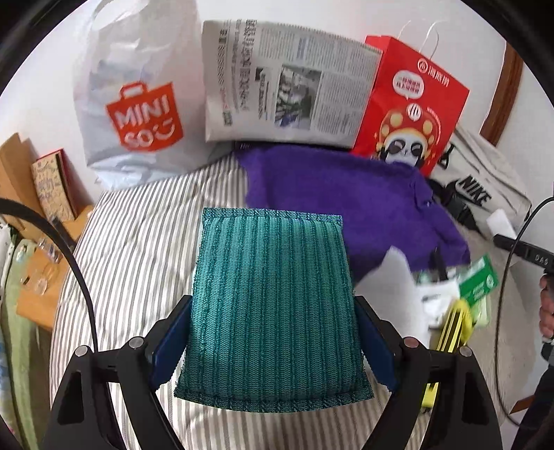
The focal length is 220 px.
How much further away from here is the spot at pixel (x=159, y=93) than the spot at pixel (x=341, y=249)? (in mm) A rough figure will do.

58 millimeters

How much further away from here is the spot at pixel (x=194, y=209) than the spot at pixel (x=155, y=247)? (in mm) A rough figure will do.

47 millimeters

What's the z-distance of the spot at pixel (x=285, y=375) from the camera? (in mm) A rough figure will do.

79 millimeters

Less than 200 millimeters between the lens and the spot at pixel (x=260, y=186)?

No

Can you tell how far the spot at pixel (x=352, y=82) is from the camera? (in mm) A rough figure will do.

275 millimeters

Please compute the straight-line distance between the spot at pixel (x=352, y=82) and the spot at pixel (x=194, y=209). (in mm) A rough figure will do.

310 millimeters

